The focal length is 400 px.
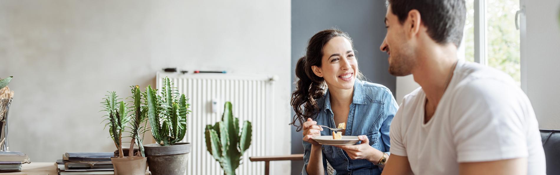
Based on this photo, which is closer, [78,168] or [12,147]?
[78,168]

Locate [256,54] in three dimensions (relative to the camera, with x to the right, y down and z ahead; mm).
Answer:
(-188, -261, 3201)

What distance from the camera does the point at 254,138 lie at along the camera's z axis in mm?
3129

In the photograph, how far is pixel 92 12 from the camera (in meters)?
2.94

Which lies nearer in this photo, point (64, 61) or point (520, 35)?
point (520, 35)

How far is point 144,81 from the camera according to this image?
2.99 metres

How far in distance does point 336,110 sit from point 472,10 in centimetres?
159

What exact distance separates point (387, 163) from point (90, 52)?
7.98 feet

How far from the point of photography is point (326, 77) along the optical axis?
71.7 inches

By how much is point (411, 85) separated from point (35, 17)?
285 centimetres

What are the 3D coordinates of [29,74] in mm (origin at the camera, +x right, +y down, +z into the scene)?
(-1762, -92, 2842)

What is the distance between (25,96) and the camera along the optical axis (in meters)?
2.83

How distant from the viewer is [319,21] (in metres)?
3.33

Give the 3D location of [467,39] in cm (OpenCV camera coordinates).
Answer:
(133, -34, 286)

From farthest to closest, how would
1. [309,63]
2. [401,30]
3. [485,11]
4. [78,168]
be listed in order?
1. [485,11]
2. [309,63]
3. [78,168]
4. [401,30]

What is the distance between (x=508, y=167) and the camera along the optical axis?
759 mm

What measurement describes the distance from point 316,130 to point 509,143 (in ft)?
2.99

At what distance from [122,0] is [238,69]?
1.00 metres

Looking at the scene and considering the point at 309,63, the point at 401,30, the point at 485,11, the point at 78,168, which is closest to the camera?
the point at 401,30

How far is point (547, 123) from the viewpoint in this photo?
1.90 m

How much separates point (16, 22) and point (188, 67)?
1.22 m

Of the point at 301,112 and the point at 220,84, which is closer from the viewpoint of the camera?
the point at 301,112

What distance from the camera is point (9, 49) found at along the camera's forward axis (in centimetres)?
283
